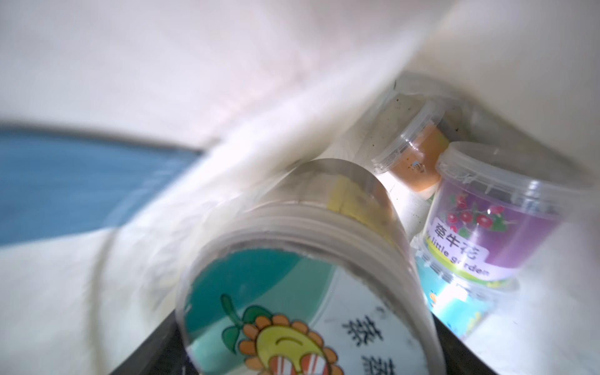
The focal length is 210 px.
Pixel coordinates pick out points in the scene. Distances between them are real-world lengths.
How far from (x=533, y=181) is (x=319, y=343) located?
0.424ft

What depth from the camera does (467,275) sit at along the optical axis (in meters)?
0.130

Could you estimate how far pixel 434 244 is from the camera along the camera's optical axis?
0.141 metres

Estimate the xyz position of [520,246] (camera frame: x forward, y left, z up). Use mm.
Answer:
(116, -119, -31)

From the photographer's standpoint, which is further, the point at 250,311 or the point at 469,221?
the point at 469,221

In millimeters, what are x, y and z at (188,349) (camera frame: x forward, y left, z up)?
(69, 39, -50)

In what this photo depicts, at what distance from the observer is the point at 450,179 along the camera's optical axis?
0.134 meters

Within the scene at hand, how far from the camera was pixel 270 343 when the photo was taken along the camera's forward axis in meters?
0.065

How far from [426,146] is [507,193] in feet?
0.182

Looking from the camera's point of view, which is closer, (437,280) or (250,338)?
(250,338)

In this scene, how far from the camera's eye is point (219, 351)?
6.8 cm

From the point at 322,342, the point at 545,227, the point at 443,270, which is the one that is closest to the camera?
the point at 322,342

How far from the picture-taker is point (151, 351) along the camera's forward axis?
2.54 inches

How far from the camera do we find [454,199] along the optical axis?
130 millimetres

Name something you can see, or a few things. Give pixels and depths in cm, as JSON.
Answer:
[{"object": "sunflower-lid jar", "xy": [292, 324], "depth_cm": 6.3}]

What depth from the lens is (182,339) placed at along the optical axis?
0.236 feet
